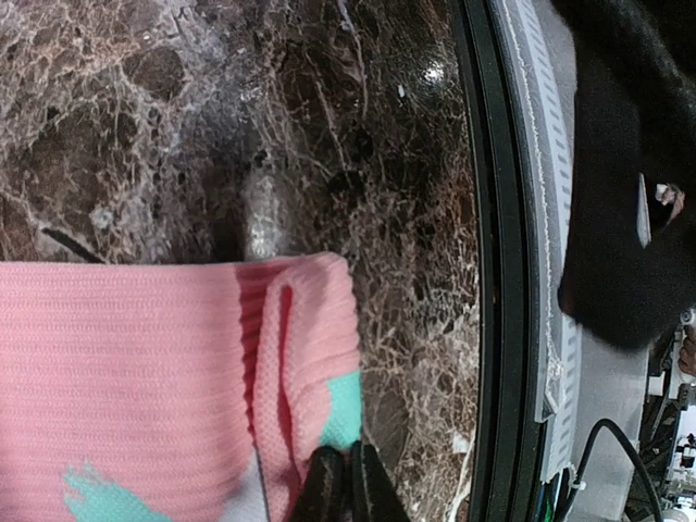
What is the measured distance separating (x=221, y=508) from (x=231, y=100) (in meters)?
0.108

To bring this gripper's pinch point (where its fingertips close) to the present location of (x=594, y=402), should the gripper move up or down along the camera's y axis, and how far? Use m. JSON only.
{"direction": "down", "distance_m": 0.061}

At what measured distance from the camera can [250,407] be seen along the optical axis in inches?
3.37

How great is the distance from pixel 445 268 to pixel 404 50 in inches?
3.53

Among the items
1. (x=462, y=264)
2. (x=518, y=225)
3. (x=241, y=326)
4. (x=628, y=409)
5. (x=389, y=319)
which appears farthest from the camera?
(x=628, y=409)

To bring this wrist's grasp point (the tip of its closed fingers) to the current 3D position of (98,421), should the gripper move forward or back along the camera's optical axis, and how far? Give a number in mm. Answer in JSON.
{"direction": "back", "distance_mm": 29}

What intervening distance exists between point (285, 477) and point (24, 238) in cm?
8.5

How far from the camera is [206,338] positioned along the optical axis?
79 millimetres

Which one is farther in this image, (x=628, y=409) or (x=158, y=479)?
(x=628, y=409)

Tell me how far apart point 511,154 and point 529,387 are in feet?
0.406

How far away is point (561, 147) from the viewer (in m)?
0.215

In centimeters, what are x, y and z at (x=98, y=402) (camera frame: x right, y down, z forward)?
(-5.1, 3.0, 6.4)

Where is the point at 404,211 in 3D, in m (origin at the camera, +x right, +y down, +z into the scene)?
(0.022, -0.018, 0.127)

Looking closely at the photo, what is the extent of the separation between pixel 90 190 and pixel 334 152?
2.77 inches

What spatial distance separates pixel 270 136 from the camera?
0.099 metres

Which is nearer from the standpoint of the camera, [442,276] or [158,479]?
[158,479]

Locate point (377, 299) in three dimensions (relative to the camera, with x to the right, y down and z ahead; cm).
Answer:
(1.2, 1.2, 11.8)

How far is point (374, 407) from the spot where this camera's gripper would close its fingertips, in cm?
2.5

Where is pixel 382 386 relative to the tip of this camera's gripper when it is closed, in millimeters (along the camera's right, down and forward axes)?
(12, -14, 25)

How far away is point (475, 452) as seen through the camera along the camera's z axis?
14.8 centimetres

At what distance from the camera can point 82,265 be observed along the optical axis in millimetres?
67

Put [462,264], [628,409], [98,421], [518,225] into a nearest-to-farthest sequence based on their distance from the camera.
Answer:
[98,421], [462,264], [518,225], [628,409]

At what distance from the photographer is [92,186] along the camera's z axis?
7.2cm

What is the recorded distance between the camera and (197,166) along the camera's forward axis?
0.087 m

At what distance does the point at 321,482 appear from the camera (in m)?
0.071

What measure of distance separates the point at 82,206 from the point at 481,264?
0.475ft

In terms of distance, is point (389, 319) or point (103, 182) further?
point (389, 319)
